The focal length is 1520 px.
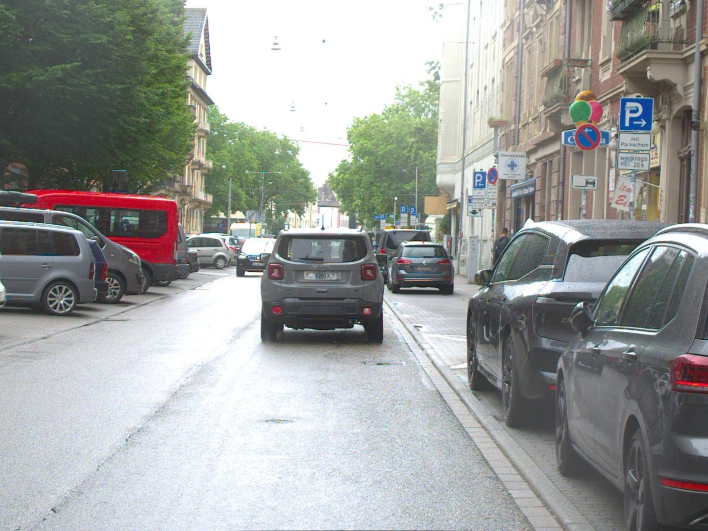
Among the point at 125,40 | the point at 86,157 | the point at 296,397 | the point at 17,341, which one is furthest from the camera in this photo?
the point at 86,157

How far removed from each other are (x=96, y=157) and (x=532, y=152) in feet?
42.6

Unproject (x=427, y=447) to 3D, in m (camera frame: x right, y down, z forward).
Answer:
(0.53, 1.31, 10.99)

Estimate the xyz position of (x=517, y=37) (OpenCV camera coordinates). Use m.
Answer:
(5.44, -7.49, 50.27)

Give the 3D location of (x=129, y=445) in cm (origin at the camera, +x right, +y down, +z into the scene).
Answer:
(-164, 130, 1104)

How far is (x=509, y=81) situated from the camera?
53.9 meters

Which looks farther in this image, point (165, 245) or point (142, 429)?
point (165, 245)

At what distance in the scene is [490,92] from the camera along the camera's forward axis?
62.1 meters

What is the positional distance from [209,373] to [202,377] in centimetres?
62

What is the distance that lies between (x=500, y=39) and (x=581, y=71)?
23950 mm

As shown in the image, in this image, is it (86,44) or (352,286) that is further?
(86,44)

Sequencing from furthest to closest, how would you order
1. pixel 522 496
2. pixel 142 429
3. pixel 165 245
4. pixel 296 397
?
pixel 165 245, pixel 296 397, pixel 142 429, pixel 522 496

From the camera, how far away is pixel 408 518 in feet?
27.2

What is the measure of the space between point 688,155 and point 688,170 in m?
0.25

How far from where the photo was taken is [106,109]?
45580 mm

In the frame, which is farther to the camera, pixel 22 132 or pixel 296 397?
pixel 22 132

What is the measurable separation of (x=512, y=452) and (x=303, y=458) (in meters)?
1.51

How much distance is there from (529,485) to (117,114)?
3620cm

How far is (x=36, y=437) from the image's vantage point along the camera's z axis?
36.8 ft

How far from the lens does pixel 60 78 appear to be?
39745 mm

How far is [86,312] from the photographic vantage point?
93.2 ft

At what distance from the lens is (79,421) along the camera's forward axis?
1241cm

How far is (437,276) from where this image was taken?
4175 cm
